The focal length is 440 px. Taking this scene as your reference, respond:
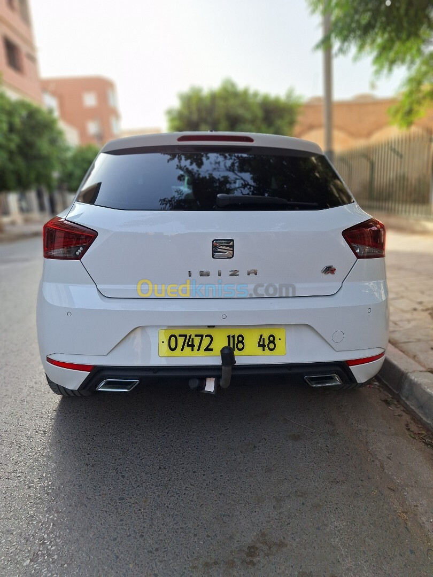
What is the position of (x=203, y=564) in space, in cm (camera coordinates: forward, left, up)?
(167, 5, -106)

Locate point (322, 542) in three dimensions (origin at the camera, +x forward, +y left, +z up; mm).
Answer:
(1777, -432, -1035)

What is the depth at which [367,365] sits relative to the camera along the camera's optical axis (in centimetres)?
237

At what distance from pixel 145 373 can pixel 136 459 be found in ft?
1.69

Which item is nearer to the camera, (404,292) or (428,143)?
(404,292)

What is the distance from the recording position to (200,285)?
2184mm

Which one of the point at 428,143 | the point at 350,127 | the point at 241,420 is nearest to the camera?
the point at 241,420

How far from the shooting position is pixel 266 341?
2.22 metres

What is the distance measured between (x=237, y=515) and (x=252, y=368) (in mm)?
675

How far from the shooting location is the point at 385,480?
215 cm

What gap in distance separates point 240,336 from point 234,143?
1156mm

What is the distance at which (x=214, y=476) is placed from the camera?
2193mm

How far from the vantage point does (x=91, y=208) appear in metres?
2.32

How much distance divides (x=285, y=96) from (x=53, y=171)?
16672 mm

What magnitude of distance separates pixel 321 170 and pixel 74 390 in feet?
6.22

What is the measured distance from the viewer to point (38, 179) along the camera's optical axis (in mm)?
18859

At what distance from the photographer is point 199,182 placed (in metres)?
2.44

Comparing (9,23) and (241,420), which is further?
(9,23)

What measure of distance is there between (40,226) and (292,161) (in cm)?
2674

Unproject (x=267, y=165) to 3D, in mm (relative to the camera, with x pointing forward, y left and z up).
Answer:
(2537, -294, 713)

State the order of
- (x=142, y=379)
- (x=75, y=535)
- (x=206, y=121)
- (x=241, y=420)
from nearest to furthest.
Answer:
(x=75, y=535)
(x=142, y=379)
(x=241, y=420)
(x=206, y=121)

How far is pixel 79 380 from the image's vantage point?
2.28m

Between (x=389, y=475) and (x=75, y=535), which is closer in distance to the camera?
(x=75, y=535)
